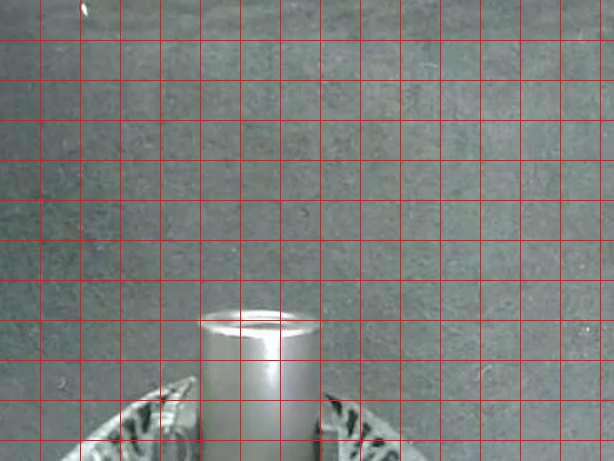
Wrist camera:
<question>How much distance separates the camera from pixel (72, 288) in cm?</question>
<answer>I'd say 26.6 cm.</answer>
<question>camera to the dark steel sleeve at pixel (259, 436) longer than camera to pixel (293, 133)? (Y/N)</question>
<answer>N</answer>
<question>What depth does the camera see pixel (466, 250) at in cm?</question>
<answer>26.3 cm.</answer>
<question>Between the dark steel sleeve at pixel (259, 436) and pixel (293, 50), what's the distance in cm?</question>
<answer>The distance is about 18.9 cm.</answer>
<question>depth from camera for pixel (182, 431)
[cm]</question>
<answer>The camera is 11.8 cm from pixel (182, 431).</answer>
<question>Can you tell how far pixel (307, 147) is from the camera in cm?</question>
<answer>It's 27.3 cm away.</answer>
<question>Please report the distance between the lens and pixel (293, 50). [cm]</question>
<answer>Around 28.1 cm.</answer>
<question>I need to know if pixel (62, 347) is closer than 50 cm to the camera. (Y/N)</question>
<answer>Y</answer>
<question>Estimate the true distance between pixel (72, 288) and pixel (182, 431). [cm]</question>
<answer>Estimated: 16.1 cm.</answer>
